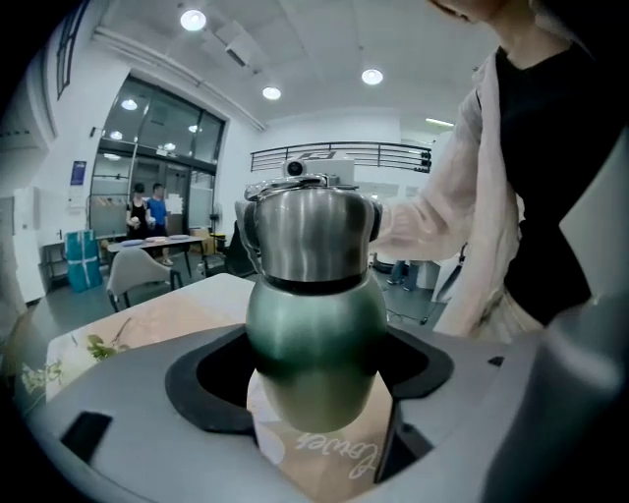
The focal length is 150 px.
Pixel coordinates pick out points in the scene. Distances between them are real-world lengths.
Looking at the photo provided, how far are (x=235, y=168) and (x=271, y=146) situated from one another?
157.6 cm

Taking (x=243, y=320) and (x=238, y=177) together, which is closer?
(x=243, y=320)

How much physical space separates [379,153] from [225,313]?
5.137m

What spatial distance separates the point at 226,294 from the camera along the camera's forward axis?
460 mm

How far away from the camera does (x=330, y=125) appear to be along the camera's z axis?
158.93 inches

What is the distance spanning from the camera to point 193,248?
3.783 m

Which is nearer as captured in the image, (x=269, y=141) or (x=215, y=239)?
(x=215, y=239)

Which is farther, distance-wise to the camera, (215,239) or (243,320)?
(215,239)

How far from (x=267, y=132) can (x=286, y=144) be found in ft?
4.023

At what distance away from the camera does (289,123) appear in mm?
4442

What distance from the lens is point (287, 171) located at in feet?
0.531

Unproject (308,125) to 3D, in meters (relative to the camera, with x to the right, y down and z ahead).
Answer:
(-0.282, -4.359, 4.249)

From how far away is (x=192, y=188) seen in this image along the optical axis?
11.442 feet

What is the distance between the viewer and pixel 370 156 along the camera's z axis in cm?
394.5

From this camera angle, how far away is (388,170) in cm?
386.2

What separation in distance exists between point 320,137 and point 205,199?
429.7 cm

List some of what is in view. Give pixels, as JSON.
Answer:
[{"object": "green bottle", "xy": [315, 330]}]

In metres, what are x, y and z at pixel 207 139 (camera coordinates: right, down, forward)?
(-3.556, -3.637, 3.543)
